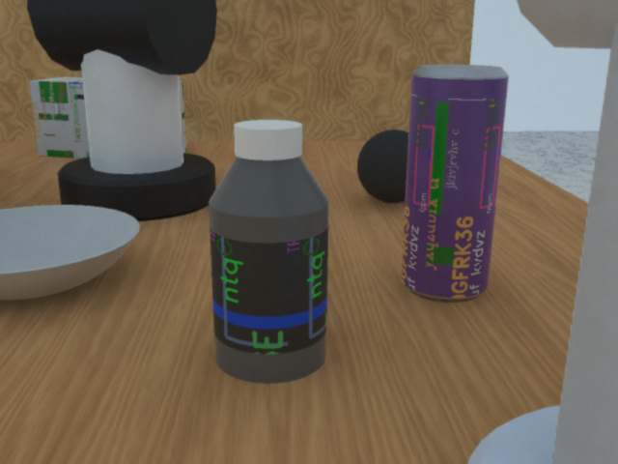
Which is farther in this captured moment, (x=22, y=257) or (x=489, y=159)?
(x=22, y=257)

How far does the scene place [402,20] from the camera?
0.964m

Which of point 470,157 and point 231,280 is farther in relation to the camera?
point 470,157

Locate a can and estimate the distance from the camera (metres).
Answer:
[452, 179], 0.355 metres

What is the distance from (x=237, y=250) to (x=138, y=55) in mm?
292

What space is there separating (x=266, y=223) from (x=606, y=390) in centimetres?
15.6

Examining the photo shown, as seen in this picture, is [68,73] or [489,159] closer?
[489,159]

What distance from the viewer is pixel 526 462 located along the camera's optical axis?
0.187m

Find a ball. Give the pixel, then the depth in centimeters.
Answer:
(384, 165), 55.9 centimeters

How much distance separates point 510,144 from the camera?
4.520 meters

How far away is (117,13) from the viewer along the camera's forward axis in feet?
1.600

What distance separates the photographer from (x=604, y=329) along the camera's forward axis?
0.473 ft

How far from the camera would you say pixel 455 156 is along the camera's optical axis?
351mm

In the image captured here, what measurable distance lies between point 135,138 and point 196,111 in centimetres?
46.1

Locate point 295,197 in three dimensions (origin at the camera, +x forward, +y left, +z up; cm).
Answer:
(27.6, 0.6, 1.5)

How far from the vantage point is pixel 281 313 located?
284mm

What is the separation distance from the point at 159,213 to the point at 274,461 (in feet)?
1.080

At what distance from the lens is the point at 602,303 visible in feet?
0.477

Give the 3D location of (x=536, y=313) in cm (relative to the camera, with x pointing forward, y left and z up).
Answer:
(36.8, -13.0, -4.7)
